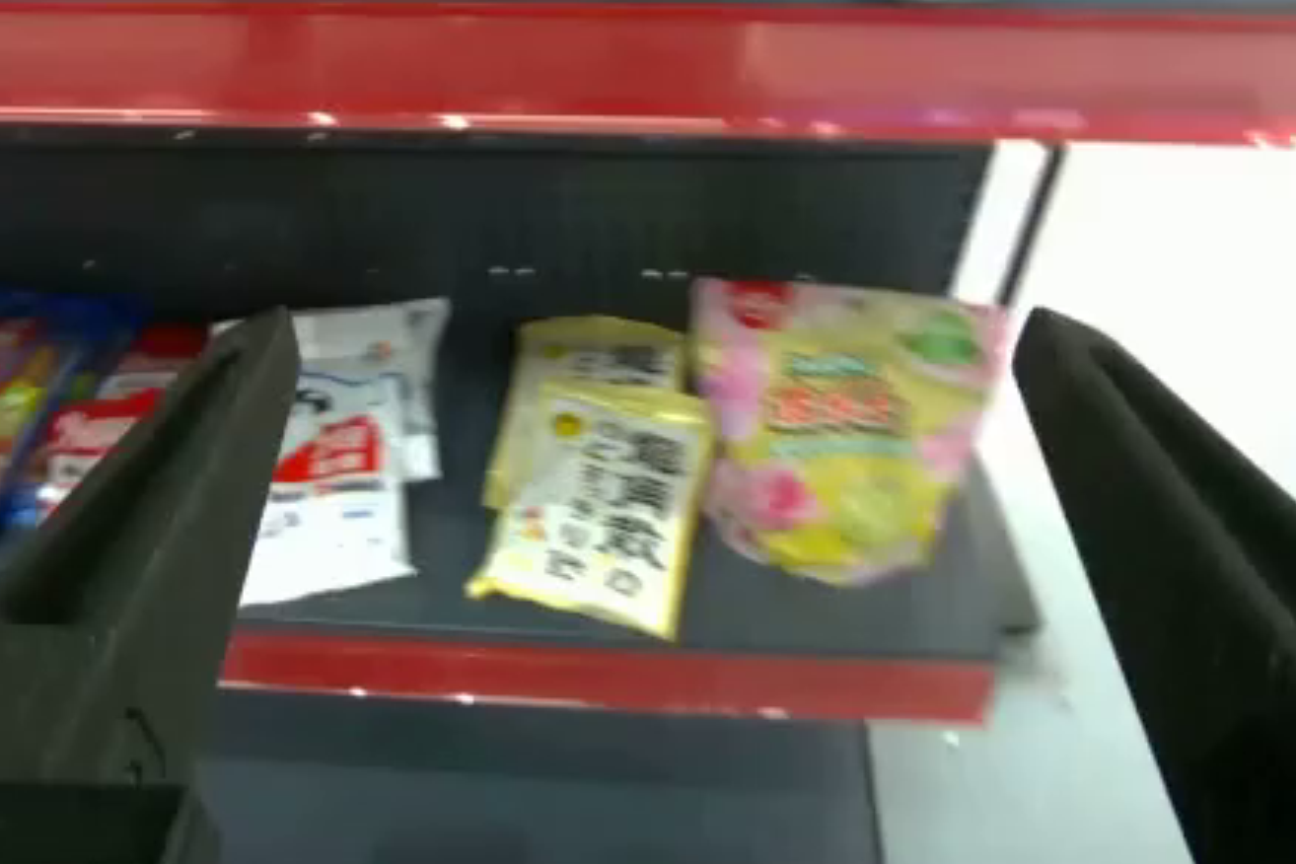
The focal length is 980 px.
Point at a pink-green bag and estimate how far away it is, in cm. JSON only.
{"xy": [847, 421], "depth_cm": 59.3}
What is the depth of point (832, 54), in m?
0.314
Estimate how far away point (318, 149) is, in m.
0.726
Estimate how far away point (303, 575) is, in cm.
64.5
